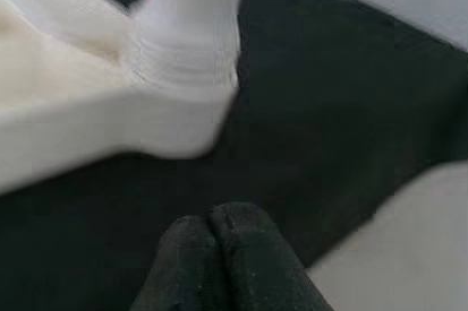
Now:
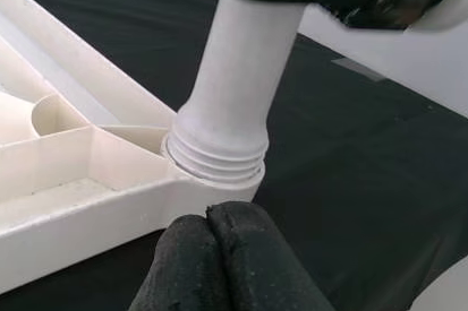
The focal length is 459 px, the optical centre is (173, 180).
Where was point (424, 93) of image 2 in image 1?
[388, 10]
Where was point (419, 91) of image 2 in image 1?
[383, 8]
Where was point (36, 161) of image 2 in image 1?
out of view
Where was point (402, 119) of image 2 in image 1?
[367, 35]
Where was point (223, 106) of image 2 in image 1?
out of view
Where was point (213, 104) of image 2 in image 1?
out of view
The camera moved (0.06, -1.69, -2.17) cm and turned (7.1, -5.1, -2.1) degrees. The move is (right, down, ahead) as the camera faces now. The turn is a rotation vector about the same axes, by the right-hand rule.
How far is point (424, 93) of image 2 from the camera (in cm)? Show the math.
In image 1: (388, 10)
Lens distortion: too large to triangulate
Depth by eye ≈ 51.2 cm
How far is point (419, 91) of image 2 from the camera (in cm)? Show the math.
In image 1: (383, 8)
Lens distortion: too large to triangulate
Depth by eye ≈ 51.4 cm
